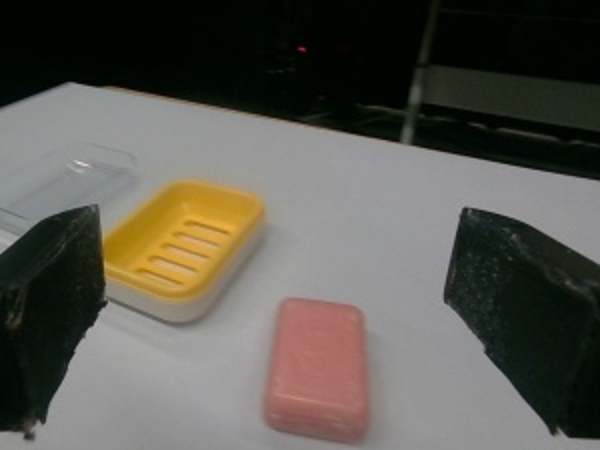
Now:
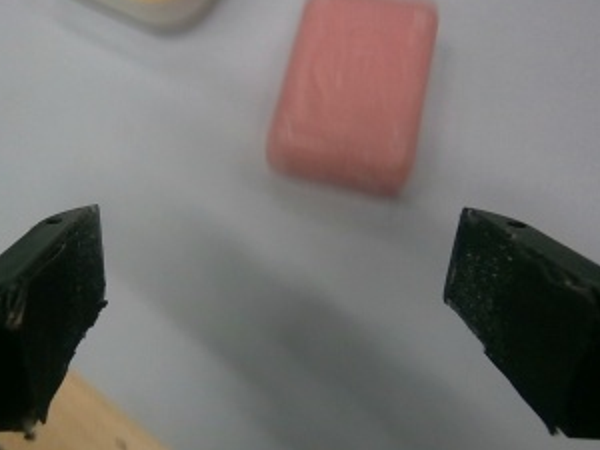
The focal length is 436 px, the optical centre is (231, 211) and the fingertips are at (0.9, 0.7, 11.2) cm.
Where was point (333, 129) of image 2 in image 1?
[311, 387]
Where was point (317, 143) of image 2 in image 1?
[300, 397]
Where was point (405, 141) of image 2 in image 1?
[361, 395]
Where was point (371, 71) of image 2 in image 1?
[329, 347]
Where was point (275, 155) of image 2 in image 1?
[270, 410]
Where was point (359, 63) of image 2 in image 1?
[320, 342]
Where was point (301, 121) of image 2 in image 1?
[287, 382]
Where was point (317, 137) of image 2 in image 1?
[300, 393]
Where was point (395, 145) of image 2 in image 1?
[355, 398]
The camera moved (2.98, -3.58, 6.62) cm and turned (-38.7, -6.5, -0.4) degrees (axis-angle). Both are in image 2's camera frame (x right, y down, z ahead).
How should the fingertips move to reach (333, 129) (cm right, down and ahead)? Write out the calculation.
In image 1: (311, 387)
Lens distortion: small
Corrected for the turn = (311, 387) rotated by (38.7, 6.5, 0.4) degrees = (362, 81)
Disparity in y = 81 − 129 = -48 px
Pixels from centre = 81 − 211 = -130 px
Depth = (focal length × move down − pixels from centre × move ahead) ÷ disparity = (436 × (-3.58) − (-130) × 6.62) ÷ (-48) = (-1560.88 − (-860.6)) ÷ (-48) = -700.28 ÷ (-48) = 14.6 cm
Right of the camera = (x − centre x) × depth ÷ focal length = (333 − 231) × 14.6 ÷ 436 = 3.4 cm
Down from the camera = (y − centre y) × depth ÷ focal length = (129 − 211) × 14.6 ÷ 436 = -2.7 cm
Offset = (right, down, depth) − fingertips = (3.4, -2.7, 14.6) − (0.9, 0.7, 11.2) = (2.5, -3.4, 3.4) cm
Between the fingers? no
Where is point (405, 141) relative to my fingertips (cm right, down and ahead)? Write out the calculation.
In image 1: (361, 395)
Lens distortion: small
Corrected for the turn = (361, 395) rotated by (38.7, 6.5, 0.4) degrees = (411, 89)
Disparity in y = 89 − 141 = -52 px
Pixels from centre = 89 − 211 = -122 px
Depth = (focal length × move down − pixels from centre × move ahead) ÷ disparity = (436 × (-3.58) − (-122) × 6.62) ÷ (-52) = (-1560.88 − (-807.64)) ÷ (-52) = -753.24 ÷ (-52) = 14.5 cm
Right of the camera = (x − centre x) × depth ÷ focal length = (405 − 231) × 14.5 ÷ 436 = 5.8 cm
Down from the camera = (y − centre y) × depth ÷ focal length = (141 − 211) × 14.5 ÷ 436 = -2.3 cm
Offset = (right, down, depth) − fingertips = (5.8, -2.3, 14.5) − (0.9, 0.7, 11.2) = (4.9, -3.0, 3.3) cm
Between the fingers? no
